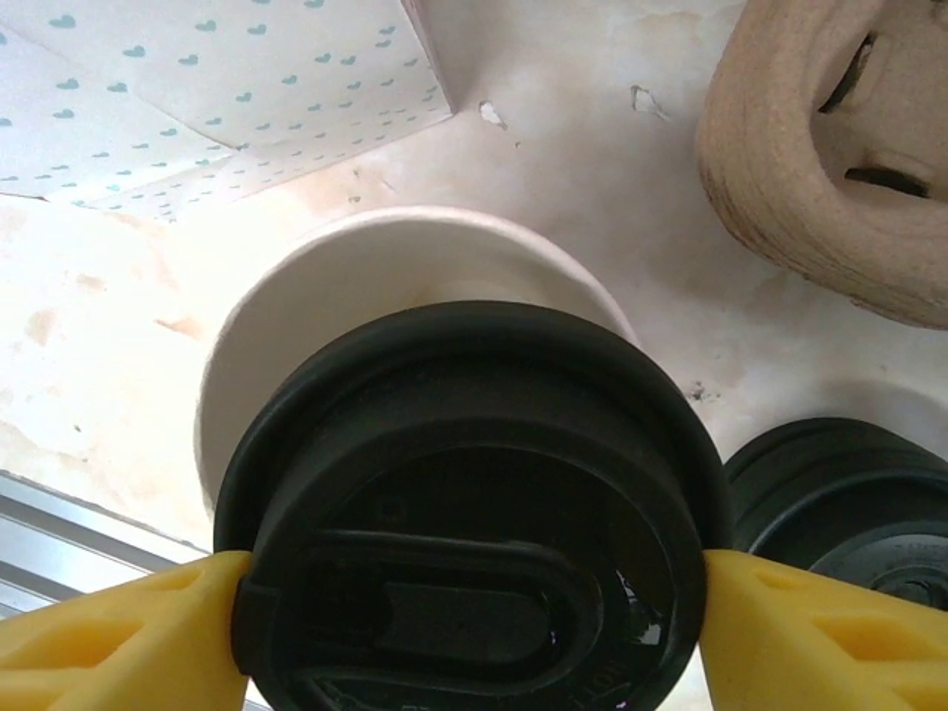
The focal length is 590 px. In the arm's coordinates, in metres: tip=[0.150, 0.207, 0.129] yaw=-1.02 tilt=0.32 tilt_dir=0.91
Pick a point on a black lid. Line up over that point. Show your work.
Black lid: at (462, 495)
Going straight down, the gripper lands at: (478, 581)
Gap right in the picture ≈ -0.001 m
Gap up in the picture ≈ 0.018 m
Picture right, in the arm's axes = (cos(yaw), sin(yaw)) = (cos(-1.02), sin(-1.02)) = (0.523, -0.852)
Picture up, in the arm's axes = (-sin(yaw), cos(yaw)) = (0.852, 0.523)
Move = gap right × picture right + gap up × picture up = -0.001 × (0.523, -0.852) + 0.018 × (0.852, 0.523) = (0.015, 0.010) m
Target = tip + move = (0.150, 0.207) + (0.015, 0.010) = (0.165, 0.217) m
Length of the move = √(0.015² + 0.010²) = 0.018 m
Lined up already (within 0.02 m)? 0.018 < 0.02, so yes
